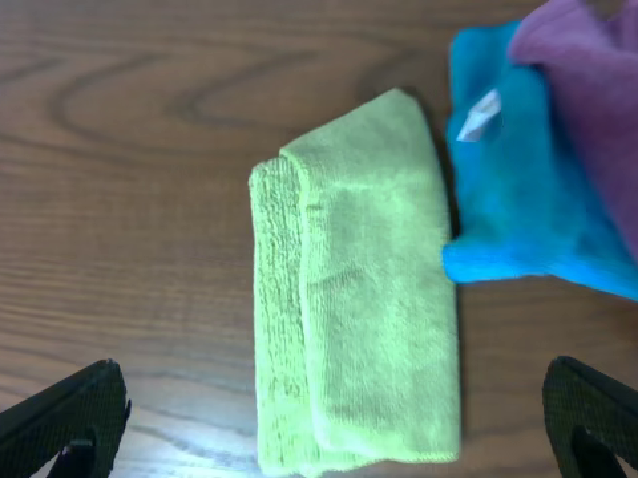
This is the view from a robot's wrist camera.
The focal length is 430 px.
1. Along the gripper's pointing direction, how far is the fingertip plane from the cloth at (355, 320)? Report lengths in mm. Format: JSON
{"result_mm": 132}
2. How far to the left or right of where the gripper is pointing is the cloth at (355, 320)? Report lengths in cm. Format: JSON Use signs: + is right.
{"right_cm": 1.5}
